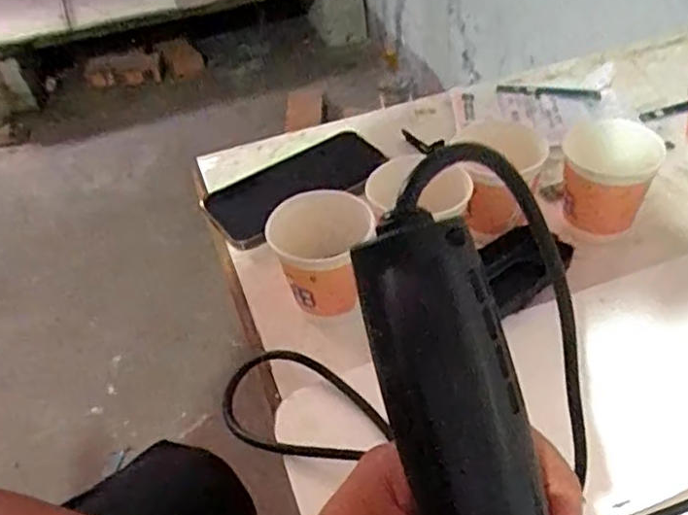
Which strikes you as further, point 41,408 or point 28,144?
point 28,144

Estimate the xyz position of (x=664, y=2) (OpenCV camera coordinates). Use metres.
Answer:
(0.484, -0.380, 0.956)

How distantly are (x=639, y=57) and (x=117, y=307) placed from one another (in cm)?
117.3

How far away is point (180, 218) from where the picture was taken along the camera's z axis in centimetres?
153.9

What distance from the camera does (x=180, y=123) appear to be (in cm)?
202.6

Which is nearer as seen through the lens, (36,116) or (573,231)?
(573,231)

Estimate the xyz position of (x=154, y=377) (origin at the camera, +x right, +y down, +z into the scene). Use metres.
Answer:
(-0.387, 0.253, 1.313)

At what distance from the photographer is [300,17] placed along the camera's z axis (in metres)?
2.339

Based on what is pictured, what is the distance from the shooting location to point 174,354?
134.1cm

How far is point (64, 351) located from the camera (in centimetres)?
135.0

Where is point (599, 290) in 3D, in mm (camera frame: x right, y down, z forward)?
(178, 23, 424)

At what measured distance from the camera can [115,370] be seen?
1.324 m

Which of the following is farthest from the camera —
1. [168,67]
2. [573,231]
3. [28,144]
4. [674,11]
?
[168,67]

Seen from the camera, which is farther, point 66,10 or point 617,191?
point 66,10

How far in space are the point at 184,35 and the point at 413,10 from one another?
2.802 ft

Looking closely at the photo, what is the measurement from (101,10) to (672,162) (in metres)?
1.847

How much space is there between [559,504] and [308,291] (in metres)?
0.260

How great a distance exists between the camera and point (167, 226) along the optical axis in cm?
156.1

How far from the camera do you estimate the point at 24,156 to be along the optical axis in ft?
5.853

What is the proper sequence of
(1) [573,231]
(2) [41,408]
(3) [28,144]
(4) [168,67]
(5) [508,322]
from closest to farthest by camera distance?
(5) [508,322], (1) [573,231], (2) [41,408], (3) [28,144], (4) [168,67]

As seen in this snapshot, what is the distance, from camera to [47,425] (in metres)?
1.242

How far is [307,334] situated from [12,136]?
1.701 metres

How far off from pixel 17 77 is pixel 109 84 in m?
0.296
